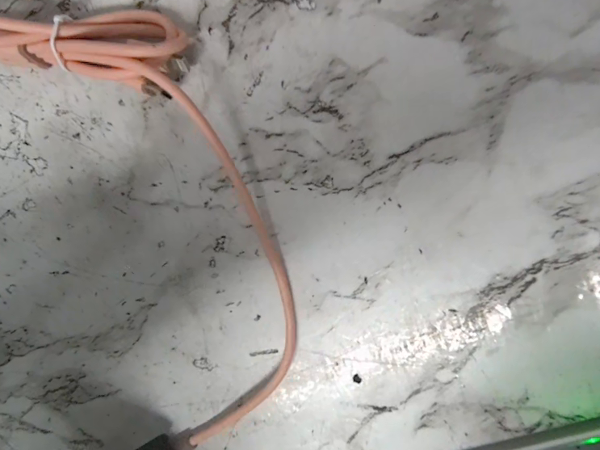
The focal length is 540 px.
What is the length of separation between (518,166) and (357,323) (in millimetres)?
76

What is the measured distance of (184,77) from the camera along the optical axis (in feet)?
0.658

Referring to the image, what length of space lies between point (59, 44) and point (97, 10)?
23 mm

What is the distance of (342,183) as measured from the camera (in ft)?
0.620

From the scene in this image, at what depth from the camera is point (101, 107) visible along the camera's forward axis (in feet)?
0.697

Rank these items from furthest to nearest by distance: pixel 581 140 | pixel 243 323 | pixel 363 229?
pixel 243 323 > pixel 363 229 > pixel 581 140

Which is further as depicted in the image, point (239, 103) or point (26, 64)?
point (26, 64)

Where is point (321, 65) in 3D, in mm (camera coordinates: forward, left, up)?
(184, -8, 49)

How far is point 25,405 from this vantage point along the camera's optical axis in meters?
0.249

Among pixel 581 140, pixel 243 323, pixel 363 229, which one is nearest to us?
pixel 581 140

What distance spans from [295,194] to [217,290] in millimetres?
48

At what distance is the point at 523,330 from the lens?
0.583 ft

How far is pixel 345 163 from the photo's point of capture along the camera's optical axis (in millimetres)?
187

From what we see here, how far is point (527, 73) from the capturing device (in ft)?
0.540

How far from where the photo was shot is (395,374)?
195 millimetres

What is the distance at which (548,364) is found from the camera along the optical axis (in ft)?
0.581

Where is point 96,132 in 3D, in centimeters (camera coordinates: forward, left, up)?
(21.5, 7.5, 3.2)

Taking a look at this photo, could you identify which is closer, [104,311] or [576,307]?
[576,307]

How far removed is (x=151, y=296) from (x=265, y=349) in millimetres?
50

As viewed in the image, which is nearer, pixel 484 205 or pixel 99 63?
pixel 484 205

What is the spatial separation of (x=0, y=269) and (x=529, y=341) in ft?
0.697

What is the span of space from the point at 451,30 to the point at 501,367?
0.351 ft

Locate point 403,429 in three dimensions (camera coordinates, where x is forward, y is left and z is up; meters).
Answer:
(0.197, -0.039, -0.071)
